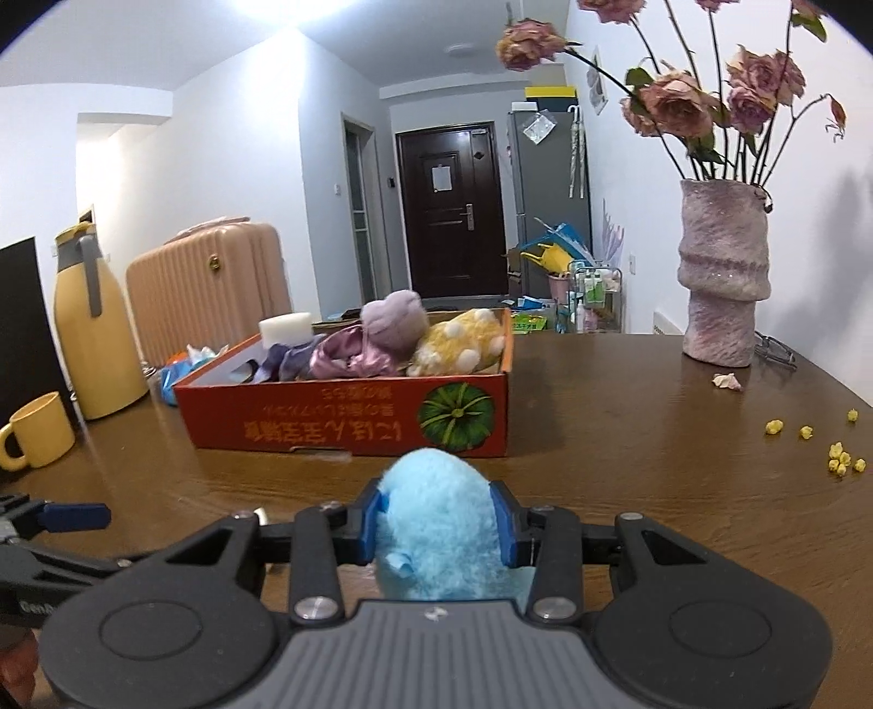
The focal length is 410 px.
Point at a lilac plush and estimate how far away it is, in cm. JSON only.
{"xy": [395, 323], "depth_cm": 35.2}
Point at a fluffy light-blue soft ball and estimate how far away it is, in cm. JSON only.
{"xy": [437, 547], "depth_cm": 10.5}
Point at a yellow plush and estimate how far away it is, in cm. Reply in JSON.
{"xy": [468, 343], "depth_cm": 35.9}
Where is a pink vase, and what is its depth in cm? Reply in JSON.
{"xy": [723, 250], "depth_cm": 37.4}
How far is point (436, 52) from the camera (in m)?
2.847
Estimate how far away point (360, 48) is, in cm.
257.9
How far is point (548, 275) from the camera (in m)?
2.700
